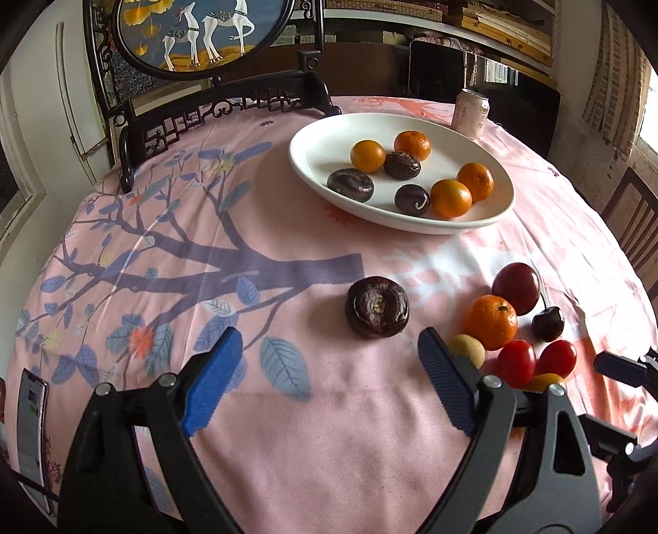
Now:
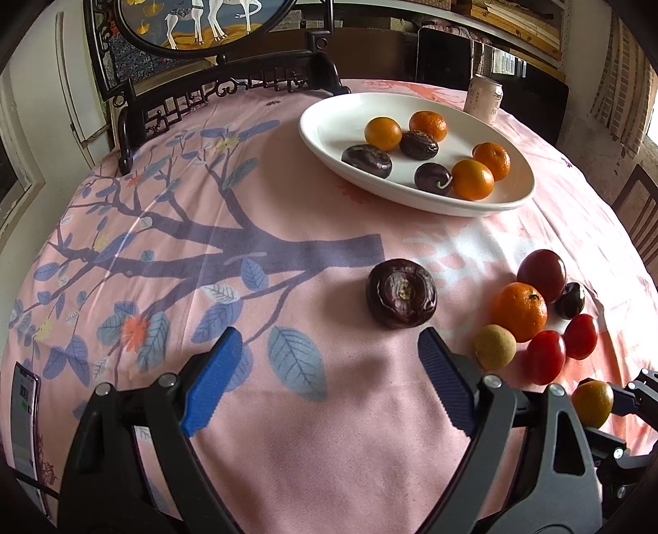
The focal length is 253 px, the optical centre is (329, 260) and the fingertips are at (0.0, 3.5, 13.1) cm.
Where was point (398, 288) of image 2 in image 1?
[373, 303]
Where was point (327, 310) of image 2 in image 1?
[311, 322]
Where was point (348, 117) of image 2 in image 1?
[337, 138]
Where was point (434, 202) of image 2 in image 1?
[410, 223]
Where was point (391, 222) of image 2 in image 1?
[372, 241]
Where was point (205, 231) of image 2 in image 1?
[203, 251]
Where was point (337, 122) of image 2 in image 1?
[325, 144]
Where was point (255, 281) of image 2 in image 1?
[249, 297]
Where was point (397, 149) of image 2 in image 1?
[382, 170]
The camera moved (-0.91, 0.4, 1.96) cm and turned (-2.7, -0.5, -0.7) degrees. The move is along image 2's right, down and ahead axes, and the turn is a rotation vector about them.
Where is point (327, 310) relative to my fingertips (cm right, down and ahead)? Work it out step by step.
Match in image 1: (311, 322)
Lens distortion: small
Corrected for the turn = (311, 322) rotated by (2.7, 0.5, 0.7) degrees = (313, 309)
Disparity in x = 313 - 327 = -14 px
Pixels from centre = 313 - 329 = -16 px
Depth = (focal length · move right - pixels from centre · move ahead) / disparity = (253 · (-0.91) - (-16) · 1.96) / (-14) = (-230.23 - (-31.36)) / (-14) = -198.87 / (-14) = 14.2 cm
Right of the camera = (x - centre x) · depth / focal length = (327 - 329) · 14.2 / 253 = -0.1 cm
Down from the camera = (y - centre y) · depth / focal length = (310 - 260) · 14.2 / 253 = 2.8 cm
From the fingertips = (right, down, depth) - fingertips = (-0.1, 2.8, 14.2) - (0.0, 3.5, 13.1) = (-0.1, -0.7, 1.1) cm
If I closed now, would that point be between the fingertips? maybe
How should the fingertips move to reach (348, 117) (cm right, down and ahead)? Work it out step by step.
Match in image 1: (337, 138)
Lens distortion: too large to triangulate
Depth ≈ 27.7 cm
Right of the camera ≈ 2.4 cm
Down from the camera ≈ -17.8 cm
From the fingertips = (right, down, depth) - fingertips = (2.4, -17.8, 27.7) - (0.0, 3.5, 13.1) = (2.4, -21.3, 14.6) cm
If I closed now, would that point be between the fingertips? no
